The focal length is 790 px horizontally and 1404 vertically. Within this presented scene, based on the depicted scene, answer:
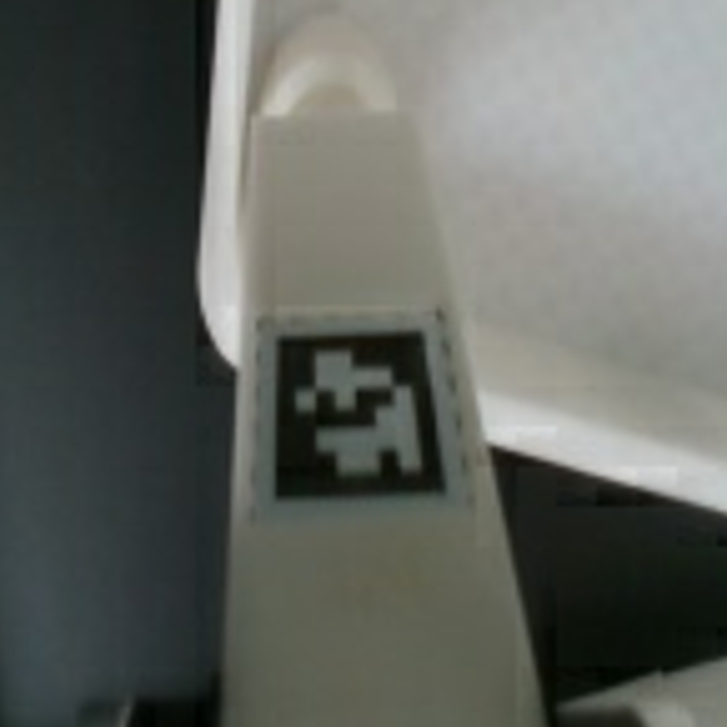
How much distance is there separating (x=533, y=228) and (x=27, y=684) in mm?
158

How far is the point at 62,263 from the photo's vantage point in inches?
7.80

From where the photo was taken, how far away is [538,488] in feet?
0.70

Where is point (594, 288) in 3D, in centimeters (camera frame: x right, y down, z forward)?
(5.8, -1.1, 20.1)

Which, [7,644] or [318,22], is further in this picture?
[7,644]

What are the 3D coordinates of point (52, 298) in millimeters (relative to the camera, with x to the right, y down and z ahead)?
(-80, -9, 200)

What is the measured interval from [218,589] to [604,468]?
4.13 inches

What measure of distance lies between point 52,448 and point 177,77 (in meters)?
0.07

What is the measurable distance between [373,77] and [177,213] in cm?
5.4

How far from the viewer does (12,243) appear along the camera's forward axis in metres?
0.20

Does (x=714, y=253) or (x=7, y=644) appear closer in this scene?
(x=714, y=253)

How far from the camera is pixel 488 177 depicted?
0.19 meters

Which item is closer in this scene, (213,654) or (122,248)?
(122,248)

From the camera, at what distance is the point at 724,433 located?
0.21 meters

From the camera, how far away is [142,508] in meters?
0.21

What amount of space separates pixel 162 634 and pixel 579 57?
140 mm

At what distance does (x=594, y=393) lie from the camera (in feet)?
0.68

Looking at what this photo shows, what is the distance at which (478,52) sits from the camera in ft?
0.62

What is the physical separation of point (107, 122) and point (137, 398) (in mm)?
42

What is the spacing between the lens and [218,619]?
222mm

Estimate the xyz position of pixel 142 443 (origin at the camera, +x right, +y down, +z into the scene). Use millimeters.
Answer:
(-59, 12, 210)
